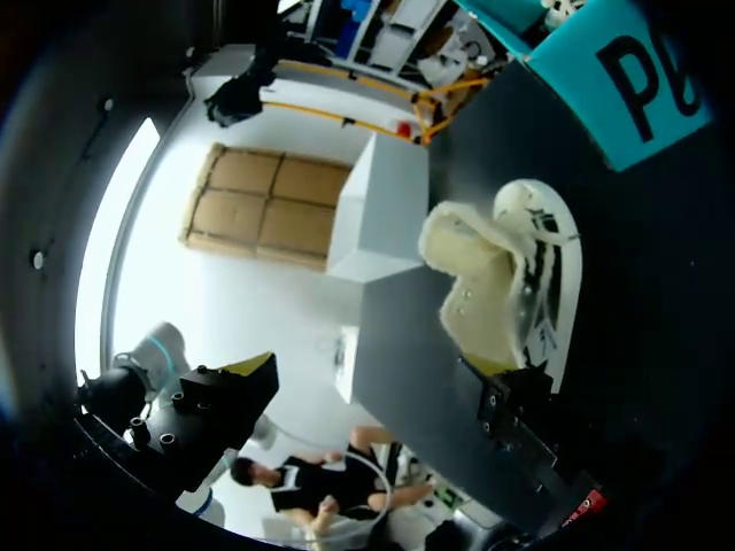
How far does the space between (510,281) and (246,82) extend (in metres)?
1.678

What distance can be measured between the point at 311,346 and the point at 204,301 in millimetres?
785

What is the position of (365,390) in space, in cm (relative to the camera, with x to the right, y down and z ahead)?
(-0.8, 34.0, 64.3)

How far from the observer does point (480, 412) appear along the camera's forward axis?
0.078 m

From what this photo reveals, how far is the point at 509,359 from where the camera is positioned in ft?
0.698

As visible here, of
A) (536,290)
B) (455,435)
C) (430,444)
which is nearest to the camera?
(536,290)

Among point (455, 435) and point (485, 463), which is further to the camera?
point (455, 435)

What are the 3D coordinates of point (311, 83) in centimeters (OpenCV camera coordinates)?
(-48.5, -162.2, 158.7)

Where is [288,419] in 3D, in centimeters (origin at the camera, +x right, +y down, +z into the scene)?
(-54.6, 101.0, 139.1)

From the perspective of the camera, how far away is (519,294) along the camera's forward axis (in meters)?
0.150

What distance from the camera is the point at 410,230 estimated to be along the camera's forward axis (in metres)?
0.479

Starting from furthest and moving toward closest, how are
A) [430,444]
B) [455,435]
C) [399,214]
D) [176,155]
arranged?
[176,155] → [399,214] → [430,444] → [455,435]

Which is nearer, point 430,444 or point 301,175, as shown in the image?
point 430,444

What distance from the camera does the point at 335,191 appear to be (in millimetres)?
1607

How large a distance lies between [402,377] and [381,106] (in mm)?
2158

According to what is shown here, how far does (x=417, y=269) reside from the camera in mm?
502

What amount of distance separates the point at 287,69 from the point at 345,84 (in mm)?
565

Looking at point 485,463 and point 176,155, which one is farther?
point 176,155

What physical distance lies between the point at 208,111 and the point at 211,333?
149.3 cm

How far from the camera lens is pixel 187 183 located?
1.413m

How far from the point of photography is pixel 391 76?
171.4 centimetres

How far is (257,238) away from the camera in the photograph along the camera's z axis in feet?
4.692

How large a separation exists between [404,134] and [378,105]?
0.379m
